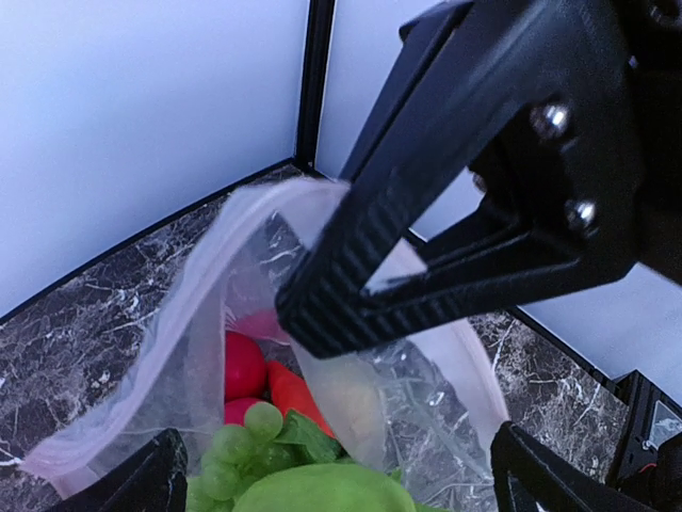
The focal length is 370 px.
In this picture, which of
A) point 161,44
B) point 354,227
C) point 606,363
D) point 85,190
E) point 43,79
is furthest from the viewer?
point 606,363

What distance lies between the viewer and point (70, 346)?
36.1 cm

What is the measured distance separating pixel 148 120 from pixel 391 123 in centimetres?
47.4

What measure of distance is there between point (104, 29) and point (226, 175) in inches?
12.90

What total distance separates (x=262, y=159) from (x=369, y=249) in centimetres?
62.3

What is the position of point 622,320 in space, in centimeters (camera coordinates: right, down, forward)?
(43.4, 9.4, 42.1)

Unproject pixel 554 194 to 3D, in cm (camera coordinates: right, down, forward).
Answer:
(4.3, -1.2, 6.2)

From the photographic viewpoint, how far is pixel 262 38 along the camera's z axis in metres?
0.486

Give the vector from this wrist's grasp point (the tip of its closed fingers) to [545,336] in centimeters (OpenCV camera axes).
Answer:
(33.3, 7.0, 40.9)

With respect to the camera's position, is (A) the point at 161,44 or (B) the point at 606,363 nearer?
(A) the point at 161,44

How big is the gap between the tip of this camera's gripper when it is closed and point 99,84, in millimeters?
462

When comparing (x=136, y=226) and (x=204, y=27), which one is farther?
(x=136, y=226)

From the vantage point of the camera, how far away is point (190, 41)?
403mm

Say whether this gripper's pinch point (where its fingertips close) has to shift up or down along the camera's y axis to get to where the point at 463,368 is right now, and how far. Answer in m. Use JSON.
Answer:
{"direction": "up", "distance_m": 0.024}

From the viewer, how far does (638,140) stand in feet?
0.161

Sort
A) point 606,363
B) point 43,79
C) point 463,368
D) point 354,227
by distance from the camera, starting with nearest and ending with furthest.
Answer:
point 354,227, point 463,368, point 43,79, point 606,363

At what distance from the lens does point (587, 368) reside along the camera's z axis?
447 mm

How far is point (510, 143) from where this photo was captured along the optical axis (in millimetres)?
64

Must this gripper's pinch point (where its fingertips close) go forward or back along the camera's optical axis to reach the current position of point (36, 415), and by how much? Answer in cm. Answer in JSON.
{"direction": "forward", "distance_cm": 20.1}

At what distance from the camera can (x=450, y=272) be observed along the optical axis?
0.247ft

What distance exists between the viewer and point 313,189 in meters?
0.065

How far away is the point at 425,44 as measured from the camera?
65 millimetres

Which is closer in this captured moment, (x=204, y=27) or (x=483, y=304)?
(x=483, y=304)

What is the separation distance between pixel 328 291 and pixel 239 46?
52.6cm

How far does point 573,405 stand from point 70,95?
2.415 feet

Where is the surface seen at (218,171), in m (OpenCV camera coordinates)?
(-0.189, -0.144, 0.582)

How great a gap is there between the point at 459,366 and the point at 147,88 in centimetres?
48.2
